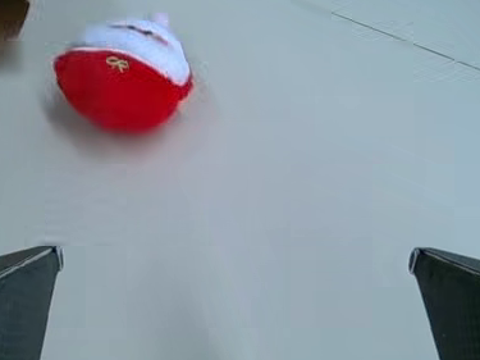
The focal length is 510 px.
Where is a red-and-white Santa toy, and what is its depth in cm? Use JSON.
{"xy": [124, 77], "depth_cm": 19.6}
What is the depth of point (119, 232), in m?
0.19
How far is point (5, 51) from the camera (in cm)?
24.3
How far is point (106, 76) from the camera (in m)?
0.20
